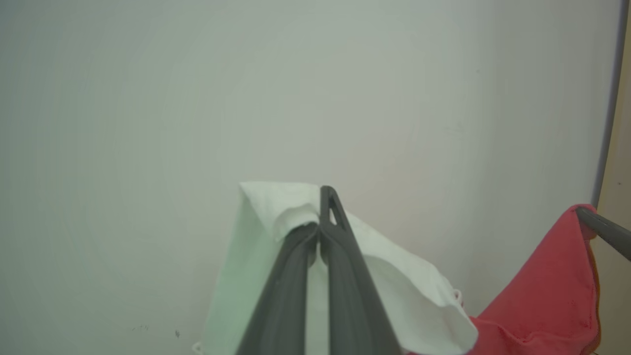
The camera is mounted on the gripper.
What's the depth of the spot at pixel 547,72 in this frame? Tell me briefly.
It's roughly 57.2cm from the lens.
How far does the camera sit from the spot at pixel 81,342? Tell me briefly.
It's roughly 21.9cm from the lens.
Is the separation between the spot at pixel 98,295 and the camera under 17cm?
Nope
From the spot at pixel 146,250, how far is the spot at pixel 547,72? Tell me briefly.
I'd say 90.8cm.
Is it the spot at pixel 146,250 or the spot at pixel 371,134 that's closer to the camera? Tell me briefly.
The spot at pixel 146,250.
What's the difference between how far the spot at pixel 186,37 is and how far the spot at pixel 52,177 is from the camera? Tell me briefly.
12.3cm.
